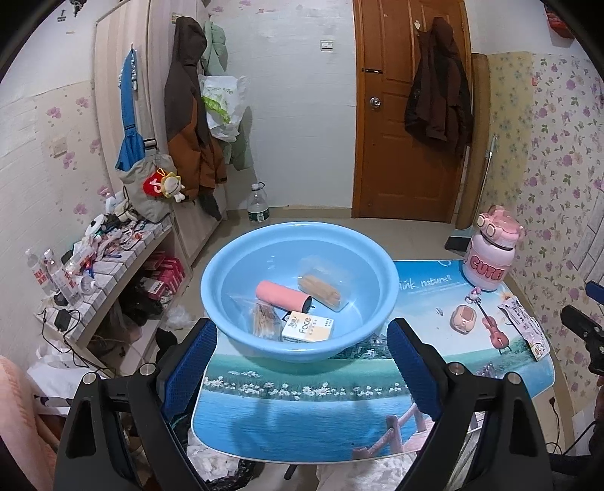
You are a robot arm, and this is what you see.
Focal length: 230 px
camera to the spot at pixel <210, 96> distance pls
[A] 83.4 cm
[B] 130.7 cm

[A] 83.4 cm

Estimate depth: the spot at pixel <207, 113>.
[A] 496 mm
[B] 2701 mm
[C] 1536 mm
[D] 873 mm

[D] 873 mm

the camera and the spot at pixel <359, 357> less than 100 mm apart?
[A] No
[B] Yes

[A] No

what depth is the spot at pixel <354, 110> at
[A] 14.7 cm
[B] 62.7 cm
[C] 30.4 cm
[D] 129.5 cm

[D] 129.5 cm

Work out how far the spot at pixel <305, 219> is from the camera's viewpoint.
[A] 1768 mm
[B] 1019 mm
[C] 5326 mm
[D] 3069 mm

[A] 1768 mm

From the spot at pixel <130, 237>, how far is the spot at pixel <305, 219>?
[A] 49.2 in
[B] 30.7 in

[A] 49.2 in

